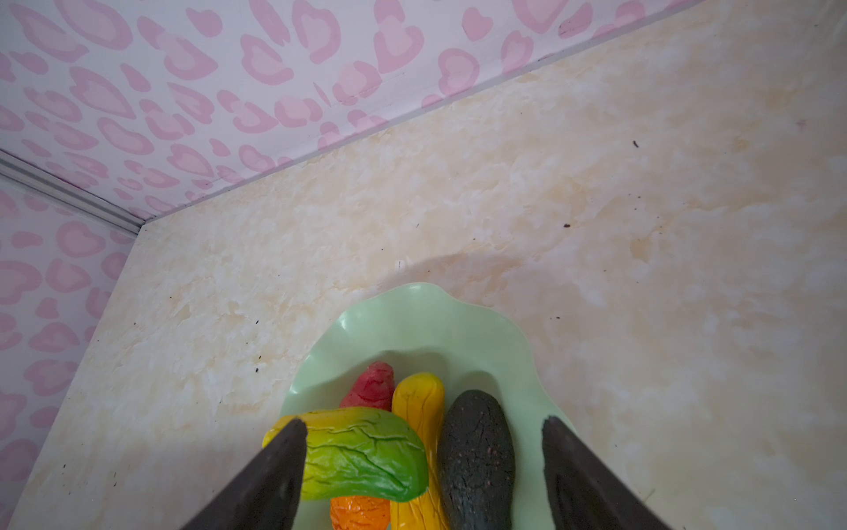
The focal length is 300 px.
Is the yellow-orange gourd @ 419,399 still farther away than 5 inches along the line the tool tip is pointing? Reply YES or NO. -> NO
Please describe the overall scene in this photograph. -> A pale green dish with a wavy rim rests on a beige, marbled surface and holds several elongated items in green and yellow, red, yellow, orange and black. Behind the surface are white panels decorated with pink hearts. Two dark, blurred gripper fingers appear at the bottom of the view.
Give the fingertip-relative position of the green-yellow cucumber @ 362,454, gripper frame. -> Approximately 1.3 inches left, 3.4 inches down and 2.0 inches forward.
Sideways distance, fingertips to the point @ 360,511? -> About 1.6 inches left, I think.
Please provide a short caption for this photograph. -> Colourful items in a pale green dish
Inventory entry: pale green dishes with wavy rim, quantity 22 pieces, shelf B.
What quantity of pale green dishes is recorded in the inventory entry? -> 22 pieces
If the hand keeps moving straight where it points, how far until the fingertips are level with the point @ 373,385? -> About 4.3 inches, forward only.
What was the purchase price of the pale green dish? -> The photo does not show its price.
